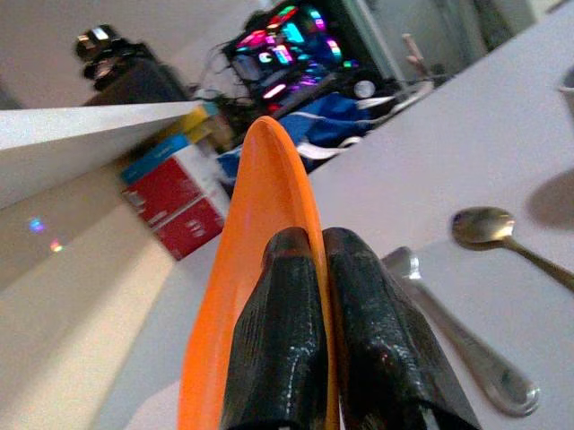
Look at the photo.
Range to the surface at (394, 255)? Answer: Roughly 12.7 inches from the viewpoint.
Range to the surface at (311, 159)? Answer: Roughly 32.5 inches from the viewpoint.
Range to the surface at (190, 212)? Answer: Roughly 32.0 inches from the viewpoint.
